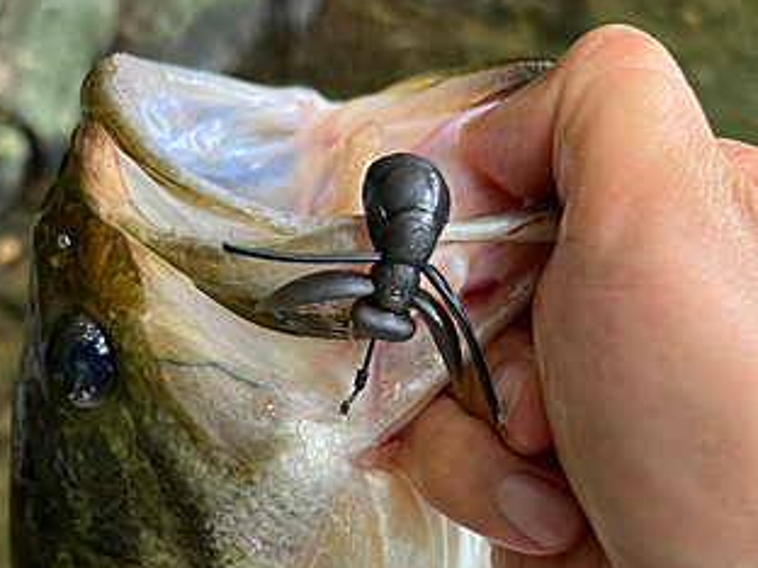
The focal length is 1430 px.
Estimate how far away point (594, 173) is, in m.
0.218
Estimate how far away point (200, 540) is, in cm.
26.7
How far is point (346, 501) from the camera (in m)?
0.266
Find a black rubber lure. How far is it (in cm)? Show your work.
Position in the image: (392, 270)
Edges: (370, 166), (494, 421)
Size in the image = √((494 - 370)² + (421 - 166)²) = 284 px
Actual size ≈ 4.3 cm
Distance = focal length · actual size / size in the image = 1430 · 4.3 / 284 = 21.7 cm
